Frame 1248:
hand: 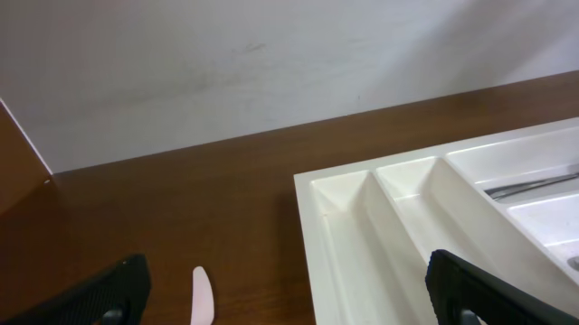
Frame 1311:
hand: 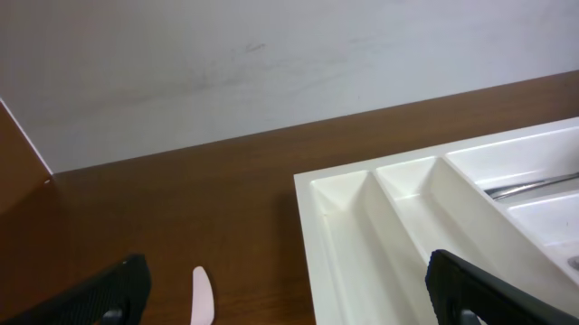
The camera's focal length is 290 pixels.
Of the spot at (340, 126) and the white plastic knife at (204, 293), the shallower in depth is the white plastic knife at (204, 293).
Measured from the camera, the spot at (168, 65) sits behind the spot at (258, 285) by 0.257 meters.
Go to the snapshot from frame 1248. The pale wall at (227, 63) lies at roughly 0.553 meters from the camera.
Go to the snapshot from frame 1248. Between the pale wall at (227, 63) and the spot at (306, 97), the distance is 0.165 meters.
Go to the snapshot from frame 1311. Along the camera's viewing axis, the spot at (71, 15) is 0.509 meters out.
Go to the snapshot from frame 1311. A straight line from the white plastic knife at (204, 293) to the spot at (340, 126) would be 0.389 meters long.
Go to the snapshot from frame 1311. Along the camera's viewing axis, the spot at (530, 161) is 0.347 meters out.
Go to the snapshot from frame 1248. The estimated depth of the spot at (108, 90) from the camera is 0.569 meters.
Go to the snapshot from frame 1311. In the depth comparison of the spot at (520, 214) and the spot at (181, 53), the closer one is the spot at (520, 214).
